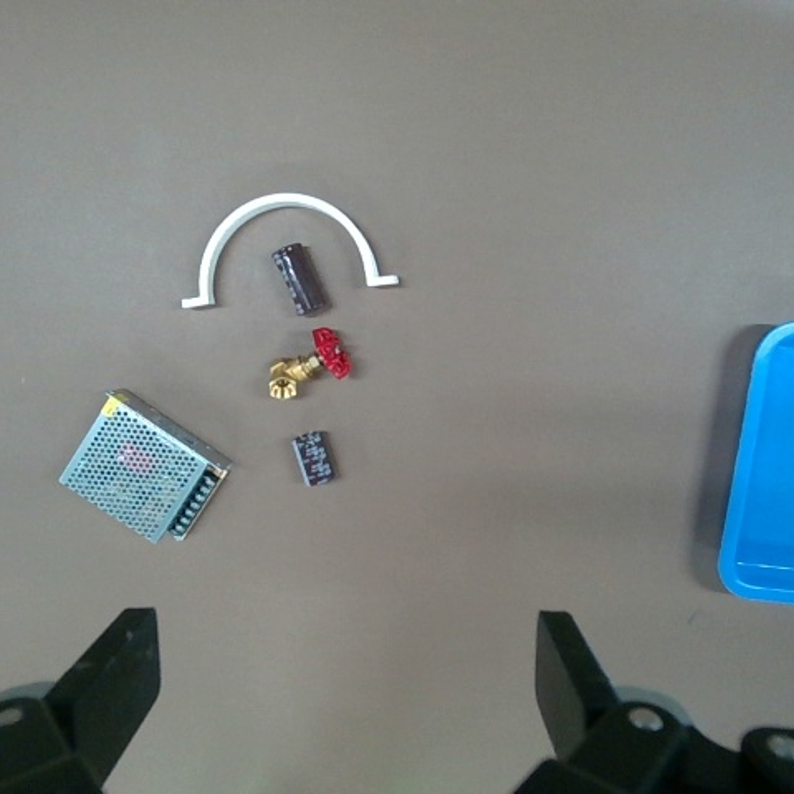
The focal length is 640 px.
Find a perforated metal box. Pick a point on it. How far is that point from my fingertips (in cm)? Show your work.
Where the fingertips would meet: pixel (347, 646), depth ≈ 16.4 cm
Perforated metal box: pixel (153, 475), depth ≈ 60.5 cm
Forward = object depth − fingertip depth = 60.5 − 16.4 = 44.1 cm
Right of the fingertips ≈ -21.2 cm
Down from the fingertips ≈ 0.5 cm
Straight-line distance = √(forward² + right² + down²) = √(44.1² + (-21.2)² + 0.5²) = 48.9 cm
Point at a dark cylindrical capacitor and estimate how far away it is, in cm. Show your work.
Location: (291, 260)
Opposite edges: (287, 247), (315, 311)
Size in pixels = √((315 − 287)² + (311 − 247)²) = 70 px
Real size ≈ 6.2 cm
Depth = focal length × real size ÷ size in pixels = 640 × 6.2 ÷ 70 = 56.7 cm
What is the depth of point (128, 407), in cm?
59.1
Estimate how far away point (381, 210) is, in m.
0.60
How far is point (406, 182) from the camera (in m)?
0.59
